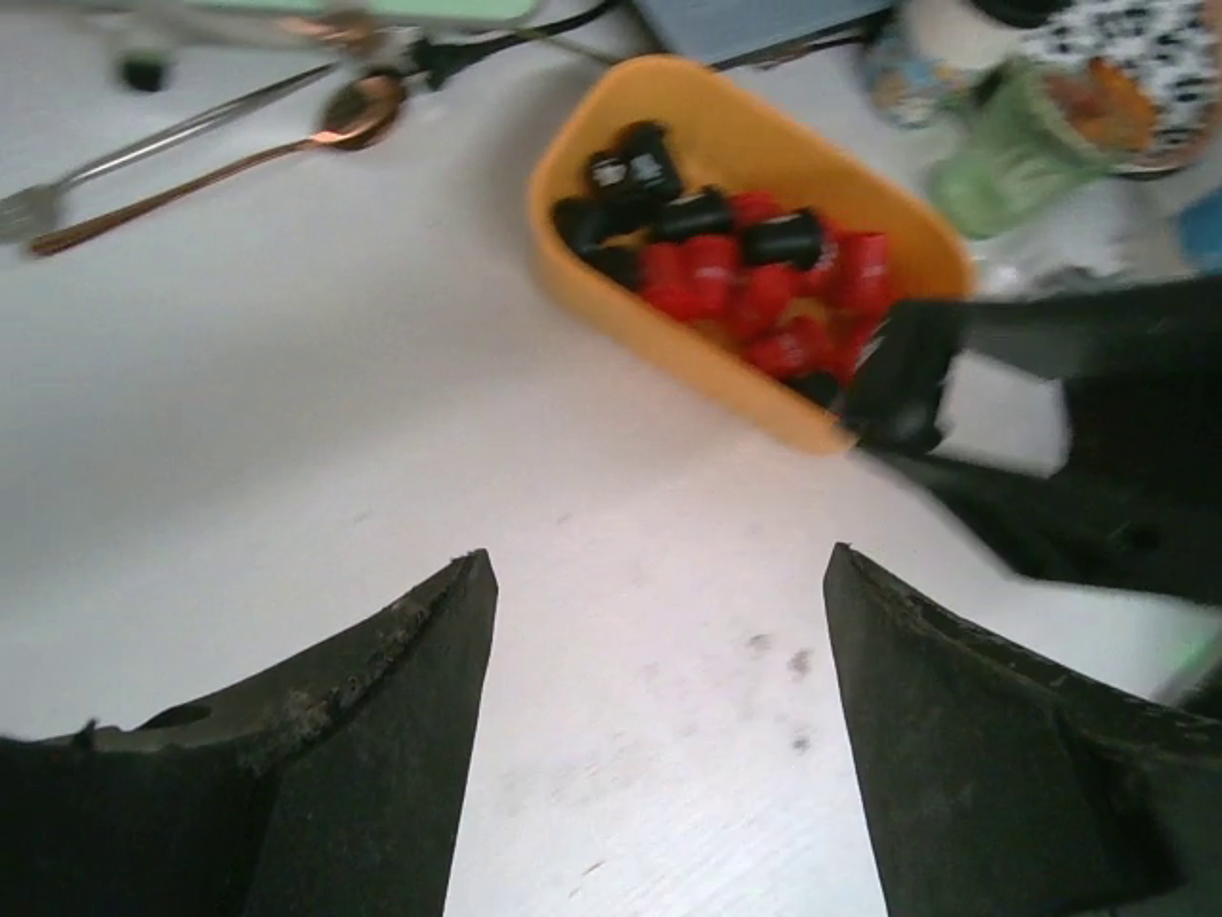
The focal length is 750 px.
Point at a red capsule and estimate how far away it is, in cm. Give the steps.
Pixel: (795, 348)
Edge pixels: (781, 328), (797, 375)
Span in pixels = sqrt((797 - 781)^2 + (375 - 328)^2) = 50 px
Physical span ≈ 2.9 cm
Distance = focal length * physical span / span in pixels = 750 * 2.9 / 50 = 43.5 cm
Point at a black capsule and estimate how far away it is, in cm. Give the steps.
Pixel: (791, 237)
Edge pixels: (746, 258), (824, 232)
Span in pixels = sqrt((824 - 746)^2 + (258 - 232)^2) = 82 px
Physical span ≈ 4.6 cm
Distance = focal length * physical span / span in pixels = 750 * 4.6 / 82 = 42.1 cm
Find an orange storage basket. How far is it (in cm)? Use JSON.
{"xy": [732, 142], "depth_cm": 45.3}
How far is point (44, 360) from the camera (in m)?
0.357
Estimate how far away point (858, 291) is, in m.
0.454
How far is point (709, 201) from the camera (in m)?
0.438
